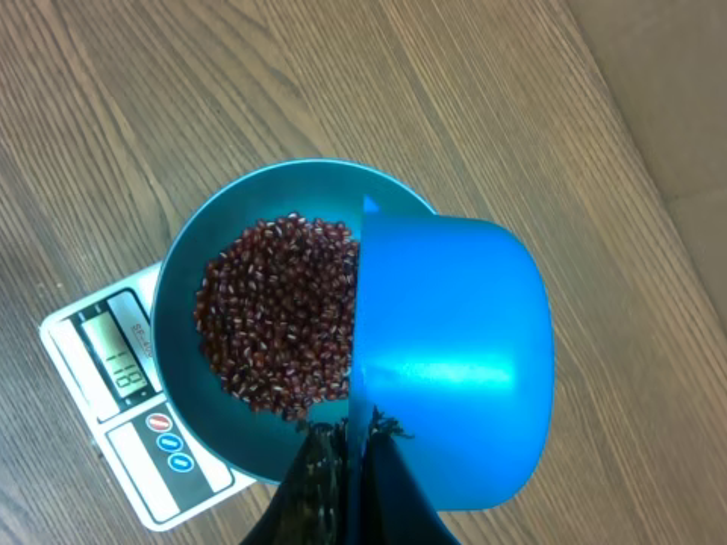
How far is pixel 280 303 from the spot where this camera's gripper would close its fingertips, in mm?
202

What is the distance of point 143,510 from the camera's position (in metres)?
0.303

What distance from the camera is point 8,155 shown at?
1.011 ft

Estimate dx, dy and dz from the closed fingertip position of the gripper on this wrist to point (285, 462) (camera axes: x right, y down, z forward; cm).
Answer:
(-4.1, 6.6, 16.4)

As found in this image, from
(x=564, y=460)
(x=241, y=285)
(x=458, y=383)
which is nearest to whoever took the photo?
(x=458, y=383)

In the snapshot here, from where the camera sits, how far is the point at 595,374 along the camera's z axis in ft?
1.333

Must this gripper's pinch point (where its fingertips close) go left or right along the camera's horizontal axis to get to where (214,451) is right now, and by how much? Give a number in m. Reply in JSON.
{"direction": "left", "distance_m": 0.070}

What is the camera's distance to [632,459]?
41.0 centimetres

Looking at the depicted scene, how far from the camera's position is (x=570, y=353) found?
40.1 centimetres

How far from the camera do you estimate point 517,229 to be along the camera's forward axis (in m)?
0.396

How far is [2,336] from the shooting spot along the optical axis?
302 millimetres

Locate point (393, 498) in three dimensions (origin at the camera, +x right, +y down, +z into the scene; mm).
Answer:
(4, 30, 64)

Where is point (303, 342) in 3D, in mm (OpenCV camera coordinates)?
(-36, 42, 294)

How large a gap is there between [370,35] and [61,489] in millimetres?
380

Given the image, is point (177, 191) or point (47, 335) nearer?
point (47, 335)

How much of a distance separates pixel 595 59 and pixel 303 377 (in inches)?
14.62

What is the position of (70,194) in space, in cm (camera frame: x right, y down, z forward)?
(-19.0, -5.0, 31.6)

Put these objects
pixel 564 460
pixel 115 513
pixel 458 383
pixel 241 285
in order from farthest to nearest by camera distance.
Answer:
pixel 564 460 → pixel 115 513 → pixel 241 285 → pixel 458 383

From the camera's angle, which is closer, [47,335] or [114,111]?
[47,335]

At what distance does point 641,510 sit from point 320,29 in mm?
467

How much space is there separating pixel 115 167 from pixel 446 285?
0.296 meters

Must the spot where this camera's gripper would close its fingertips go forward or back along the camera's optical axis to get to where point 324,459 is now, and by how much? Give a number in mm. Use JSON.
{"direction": "back", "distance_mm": 20}

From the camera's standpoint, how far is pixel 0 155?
1.008 ft

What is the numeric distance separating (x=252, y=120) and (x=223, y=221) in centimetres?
11.6

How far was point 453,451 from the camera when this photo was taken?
9.6 centimetres

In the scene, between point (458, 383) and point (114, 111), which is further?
point (114, 111)

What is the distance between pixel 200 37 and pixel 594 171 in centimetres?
33.1
